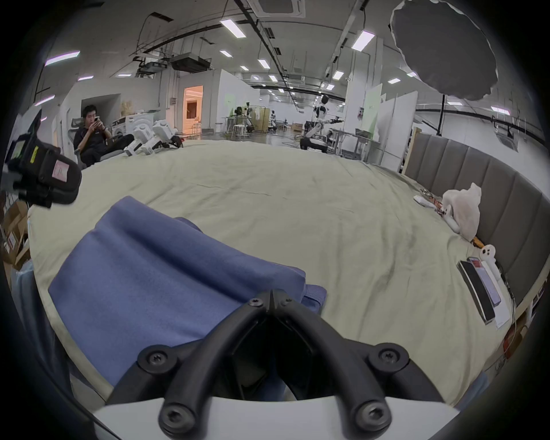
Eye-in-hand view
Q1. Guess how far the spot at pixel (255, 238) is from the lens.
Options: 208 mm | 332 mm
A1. 208 mm

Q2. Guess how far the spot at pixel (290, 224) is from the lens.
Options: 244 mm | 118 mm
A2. 244 mm

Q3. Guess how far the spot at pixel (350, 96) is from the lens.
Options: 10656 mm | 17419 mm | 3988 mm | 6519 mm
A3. 3988 mm

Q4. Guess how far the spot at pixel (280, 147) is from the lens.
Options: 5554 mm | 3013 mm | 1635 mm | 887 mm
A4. 887 mm

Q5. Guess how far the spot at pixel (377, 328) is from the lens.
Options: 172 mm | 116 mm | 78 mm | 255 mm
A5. 116 mm

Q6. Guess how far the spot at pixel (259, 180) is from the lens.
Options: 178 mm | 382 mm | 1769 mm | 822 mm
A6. 382 mm

